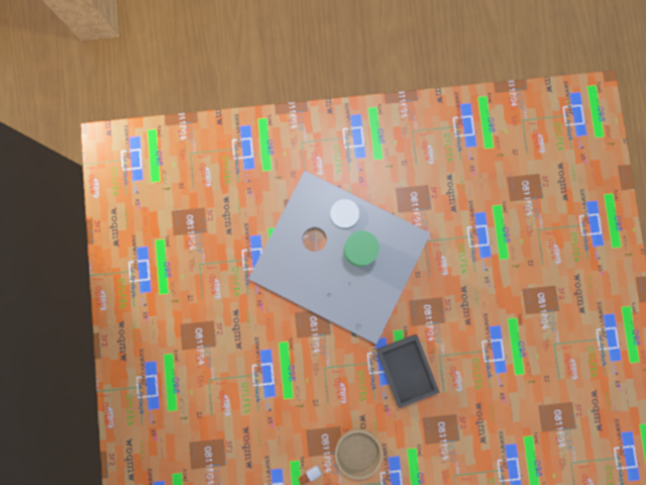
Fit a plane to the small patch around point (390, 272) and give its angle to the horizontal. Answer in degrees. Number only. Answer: 0
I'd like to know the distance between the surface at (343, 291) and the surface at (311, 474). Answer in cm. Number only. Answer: 27.4
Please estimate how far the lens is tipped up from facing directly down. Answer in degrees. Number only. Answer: 6
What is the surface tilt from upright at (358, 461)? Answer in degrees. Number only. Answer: 90
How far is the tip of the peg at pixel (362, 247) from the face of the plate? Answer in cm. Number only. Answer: 5.0
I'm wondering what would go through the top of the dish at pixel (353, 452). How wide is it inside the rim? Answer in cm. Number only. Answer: 6.3
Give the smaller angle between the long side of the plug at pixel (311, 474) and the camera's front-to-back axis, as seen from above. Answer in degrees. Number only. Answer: 60
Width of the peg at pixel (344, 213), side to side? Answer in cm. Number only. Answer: 4.4
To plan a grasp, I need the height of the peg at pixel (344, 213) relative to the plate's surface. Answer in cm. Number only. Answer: 0.8
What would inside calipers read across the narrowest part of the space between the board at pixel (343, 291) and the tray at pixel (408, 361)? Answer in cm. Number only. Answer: 0.8
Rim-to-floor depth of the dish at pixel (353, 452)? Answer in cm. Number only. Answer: 2.4
